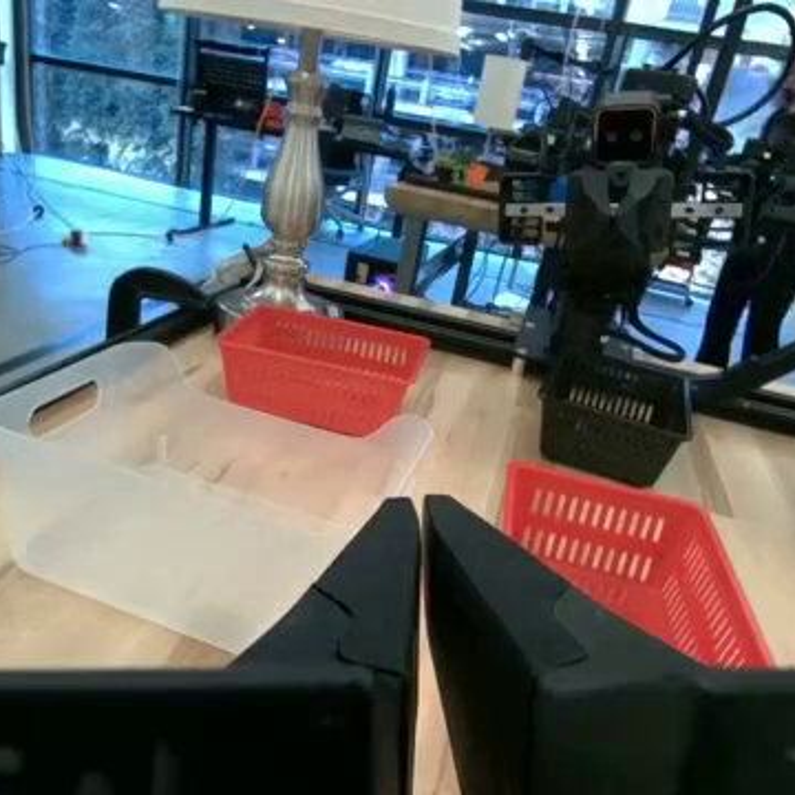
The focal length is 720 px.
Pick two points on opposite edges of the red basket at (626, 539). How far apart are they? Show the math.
Actual size: about 14.5 cm
Edges: (509, 475), (752, 614)
Size in pixels = sqrt((752 - 509)^2 + (614 - 475)^2) = 280 px
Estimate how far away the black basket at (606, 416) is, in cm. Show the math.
Actual size: about 10.5 cm
Edges: (542, 398), (687, 439)
Size in pixels = sqrt((687 - 542)^2 + (439 - 398)^2) = 151 px
Depth = focal length * actual size / size in pixels = 720 * 10.5 / 151 = 50.1 cm
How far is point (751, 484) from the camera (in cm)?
58.4
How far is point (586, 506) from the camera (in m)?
0.418
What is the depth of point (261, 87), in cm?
409.5
